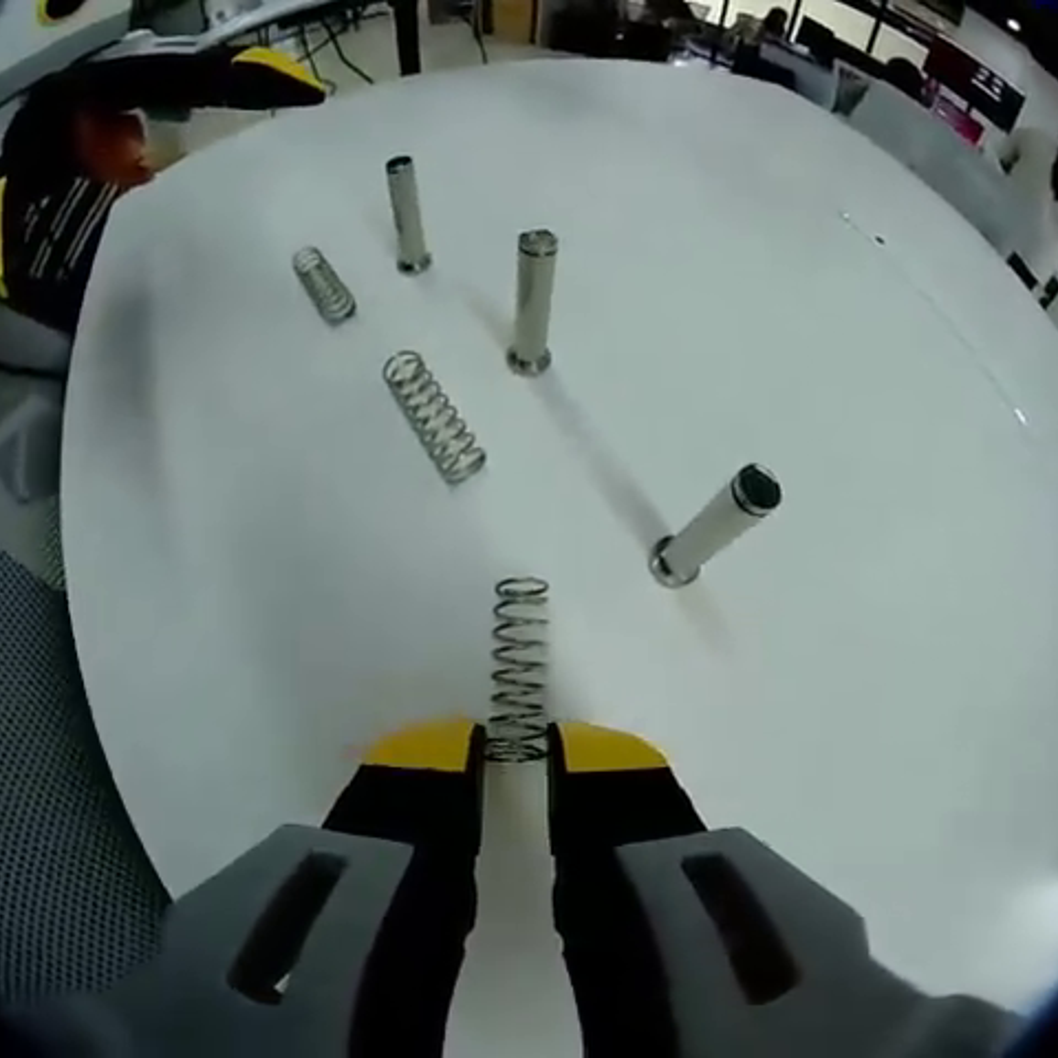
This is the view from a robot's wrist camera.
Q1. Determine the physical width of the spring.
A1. 16 millimetres.

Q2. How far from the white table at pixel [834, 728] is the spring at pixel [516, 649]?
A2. 115 millimetres.

